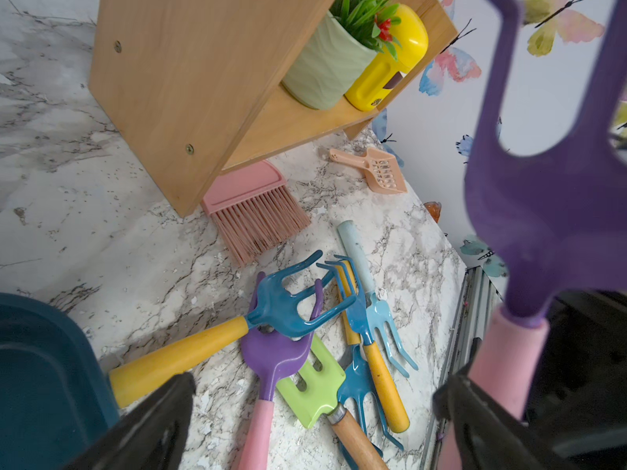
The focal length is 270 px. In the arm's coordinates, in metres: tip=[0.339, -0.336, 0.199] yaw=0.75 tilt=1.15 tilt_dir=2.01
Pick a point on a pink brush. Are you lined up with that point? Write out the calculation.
Pink brush: at (256, 210)
Going straight down, the gripper lands at: (194, 408)
Offset right in the picture: about 0.021 m
Offset up in the picture: about 0.192 m
Picture right, in the arm's axes = (cos(yaw), sin(yaw)) = (cos(0.75), sin(0.75)) = (0.732, 0.682)
Picture up, in the arm's axes = (-sin(yaw), cos(yaw)) = (-0.682, 0.732)
Move = offset right * picture right + offset up * picture up = 0.021 * (0.732, 0.682) + 0.192 * (-0.682, 0.732) = (-0.116, 0.155) m
New position = tip + move = (0.339, -0.336) + (-0.116, 0.155) = (0.223, -0.181) m
Distance to move = sqrt((-0.116)^2 + 0.155^2) = 0.194 m
Lined up (within 0.02 m)? 0.194 >= 0.02, so no
